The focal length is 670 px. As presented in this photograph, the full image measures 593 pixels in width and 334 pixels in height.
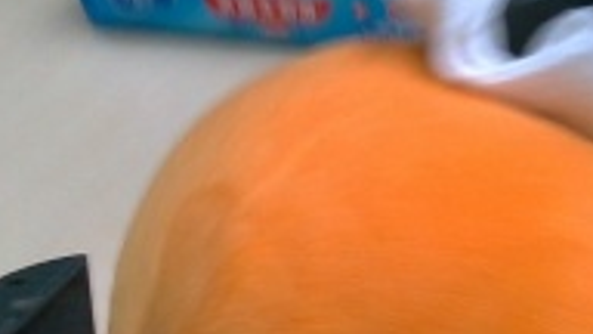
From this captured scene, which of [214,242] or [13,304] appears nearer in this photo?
[13,304]

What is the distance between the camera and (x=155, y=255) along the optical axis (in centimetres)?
9.7

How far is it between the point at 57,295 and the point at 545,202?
6.9 cm

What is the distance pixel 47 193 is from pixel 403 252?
0.638 ft

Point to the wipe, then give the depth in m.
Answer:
[554, 57], 0.109 m

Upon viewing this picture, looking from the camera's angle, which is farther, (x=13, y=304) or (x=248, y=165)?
(x=248, y=165)

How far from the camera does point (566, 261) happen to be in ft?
0.31

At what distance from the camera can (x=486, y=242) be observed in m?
0.09

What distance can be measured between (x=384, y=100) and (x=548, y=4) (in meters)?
0.03

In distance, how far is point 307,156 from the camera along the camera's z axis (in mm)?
107

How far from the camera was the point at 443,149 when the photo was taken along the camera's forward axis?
0.10 meters

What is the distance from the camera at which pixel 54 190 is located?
0.26m

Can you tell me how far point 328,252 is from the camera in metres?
0.09

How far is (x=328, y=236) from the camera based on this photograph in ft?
0.32

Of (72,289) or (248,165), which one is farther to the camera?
(248,165)

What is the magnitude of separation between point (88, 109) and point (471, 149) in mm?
229

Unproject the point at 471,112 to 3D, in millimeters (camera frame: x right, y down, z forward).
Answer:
(29, -9, 111)

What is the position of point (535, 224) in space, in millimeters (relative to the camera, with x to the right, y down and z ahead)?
(35, 8, 97)
